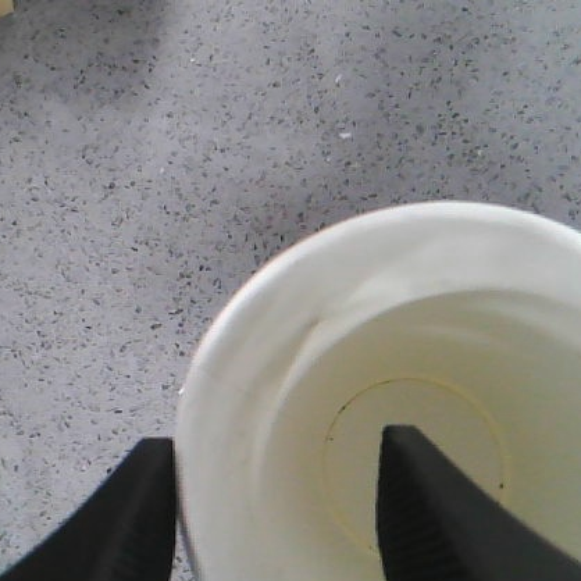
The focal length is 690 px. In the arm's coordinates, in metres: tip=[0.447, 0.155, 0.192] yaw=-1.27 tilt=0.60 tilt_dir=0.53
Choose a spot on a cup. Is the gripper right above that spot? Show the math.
Cup: pixel (481, 325)
Where the gripper would land: (308, 464)
Offset right in the picture ~ 0.043 m
Offset up in the picture ~ 0.033 m
Picture right, in the arm's axes = (cos(yaw), sin(yaw)) = (cos(-1.27), sin(-1.27)) = (0.296, -0.955)
Picture up, in the arm's axes = (-sin(yaw), cos(yaw)) = (0.955, 0.296)
Move = offset right * picture right + offset up * picture up = 0.043 * (0.296, -0.955) + 0.033 * (0.955, 0.296) = (0.044, -0.031) m
Target = tip + move = (0.447, 0.155) + (0.044, -0.031) = (0.491, 0.124) m
Distance to move = sqrt(0.044**2 + (-0.031)**2) = 0.054 m
Lined up (within 0.02 m)? 0.054 >= 0.02, so no
